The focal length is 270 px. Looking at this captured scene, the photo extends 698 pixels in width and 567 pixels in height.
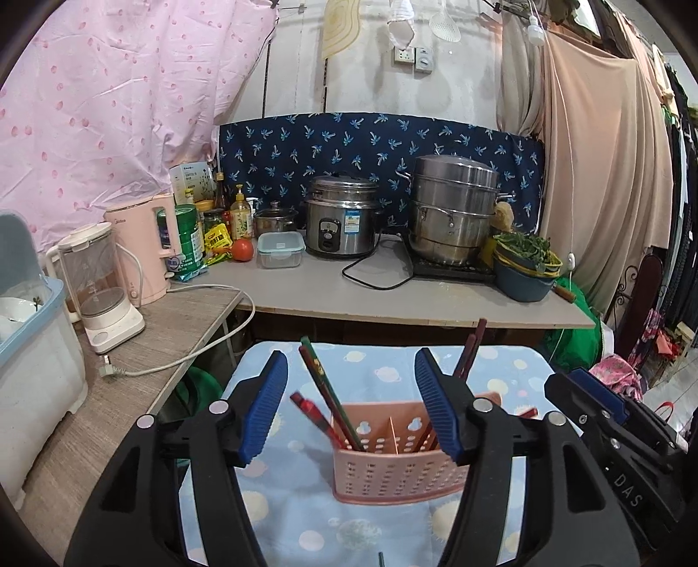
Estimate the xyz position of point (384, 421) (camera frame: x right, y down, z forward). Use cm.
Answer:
(3.7, 15.0, 26.0)

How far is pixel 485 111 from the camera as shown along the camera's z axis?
3.070ft

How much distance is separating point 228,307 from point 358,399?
33.2 centimetres

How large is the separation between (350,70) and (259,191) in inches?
27.02

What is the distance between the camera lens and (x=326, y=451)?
1.069 feet

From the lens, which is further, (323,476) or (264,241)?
(264,241)

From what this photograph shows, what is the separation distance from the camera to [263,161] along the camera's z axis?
3.345 feet

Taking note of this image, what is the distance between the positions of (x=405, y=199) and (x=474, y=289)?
50.7 centimetres

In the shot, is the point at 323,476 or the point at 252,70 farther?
the point at 252,70

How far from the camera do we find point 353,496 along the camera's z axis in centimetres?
24.6

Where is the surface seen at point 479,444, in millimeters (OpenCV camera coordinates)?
(38, 47, 61)

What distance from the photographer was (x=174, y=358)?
37.3cm

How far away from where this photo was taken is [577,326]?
0.58 meters

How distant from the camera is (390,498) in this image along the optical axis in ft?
0.80

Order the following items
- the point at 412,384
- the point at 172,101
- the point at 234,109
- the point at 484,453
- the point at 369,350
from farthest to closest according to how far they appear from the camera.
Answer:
the point at 234,109, the point at 172,101, the point at 369,350, the point at 412,384, the point at 484,453

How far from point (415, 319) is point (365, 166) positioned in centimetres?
68.2

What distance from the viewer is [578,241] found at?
0.88m
